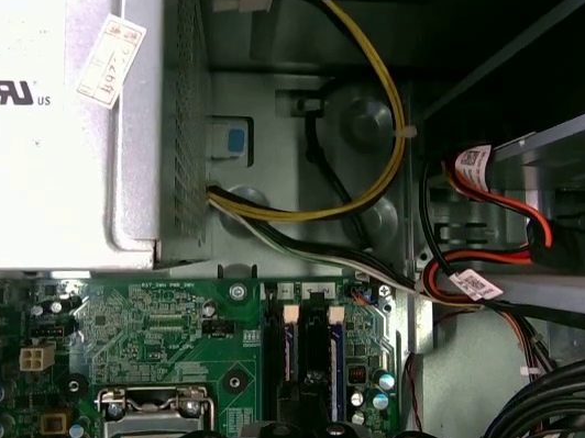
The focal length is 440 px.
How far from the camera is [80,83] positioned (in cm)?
7.1

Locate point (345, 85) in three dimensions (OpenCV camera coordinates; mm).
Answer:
(28, -72, 237)

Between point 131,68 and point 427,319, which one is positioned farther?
point 427,319

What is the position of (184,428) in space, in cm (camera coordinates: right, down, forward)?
(-5.0, 9.8, 19.7)

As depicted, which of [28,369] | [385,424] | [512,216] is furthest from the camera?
[512,216]

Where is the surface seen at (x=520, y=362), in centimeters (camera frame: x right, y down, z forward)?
(12.8, 8.1, 24.6)

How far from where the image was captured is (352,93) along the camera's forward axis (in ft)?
0.78

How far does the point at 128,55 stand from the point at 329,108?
0.17 metres

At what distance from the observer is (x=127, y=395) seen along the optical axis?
197 mm

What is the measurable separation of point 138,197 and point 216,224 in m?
0.15

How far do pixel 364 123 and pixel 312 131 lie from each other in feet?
0.10

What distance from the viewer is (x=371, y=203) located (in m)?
0.19

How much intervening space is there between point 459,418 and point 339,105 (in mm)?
182

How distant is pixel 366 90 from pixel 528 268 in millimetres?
124

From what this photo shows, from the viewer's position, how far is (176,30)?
9.1cm

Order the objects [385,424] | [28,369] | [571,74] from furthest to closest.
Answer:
[385,424]
[28,369]
[571,74]

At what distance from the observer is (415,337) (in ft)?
0.74

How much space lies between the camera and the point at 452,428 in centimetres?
23.5

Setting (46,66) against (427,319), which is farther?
(427,319)

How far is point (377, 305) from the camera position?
21.7 centimetres

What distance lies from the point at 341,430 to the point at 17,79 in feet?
0.33

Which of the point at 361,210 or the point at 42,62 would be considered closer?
the point at 42,62

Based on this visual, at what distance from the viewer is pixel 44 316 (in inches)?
7.75
